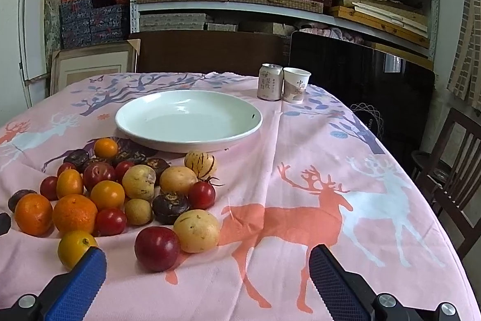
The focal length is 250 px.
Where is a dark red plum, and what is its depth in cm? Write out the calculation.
Position in the image: (156, 248)
Endpoints: (134, 249), (180, 249)
Apparent size = 180 - 134 = 46 px
Actual size: about 3.7 cm
Depth = focal length * actual size / apparent size = 250 * 3.7 / 46 = 20.1 cm
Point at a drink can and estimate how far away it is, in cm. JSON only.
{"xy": [270, 82], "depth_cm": 59.5}
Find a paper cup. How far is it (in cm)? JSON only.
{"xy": [297, 85], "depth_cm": 57.7}
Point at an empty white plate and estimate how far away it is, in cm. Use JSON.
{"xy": [189, 119], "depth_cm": 47.4}
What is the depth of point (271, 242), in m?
0.229
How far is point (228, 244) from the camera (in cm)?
23.1
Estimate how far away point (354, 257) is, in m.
0.213
